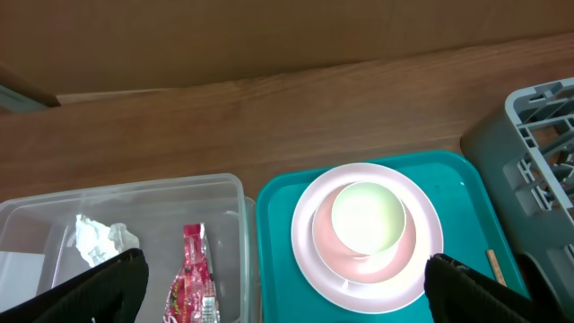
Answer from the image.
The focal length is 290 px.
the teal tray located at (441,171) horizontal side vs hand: right
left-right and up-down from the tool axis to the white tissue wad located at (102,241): left 23.1 centimeters / down 17.5 centimeters
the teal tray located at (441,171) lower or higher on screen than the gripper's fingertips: higher
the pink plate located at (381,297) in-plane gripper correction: right 11.1 centimeters / down 22.2 centimeters
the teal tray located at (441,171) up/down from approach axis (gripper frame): down 11.6 centimeters
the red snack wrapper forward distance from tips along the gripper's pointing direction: 17.2 centimeters
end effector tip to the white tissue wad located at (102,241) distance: 35.7 centimeters
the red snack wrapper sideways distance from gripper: left 11.8 centimeters
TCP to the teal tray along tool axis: 28.5 centimeters
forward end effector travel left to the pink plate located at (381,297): 16.7 centimeters
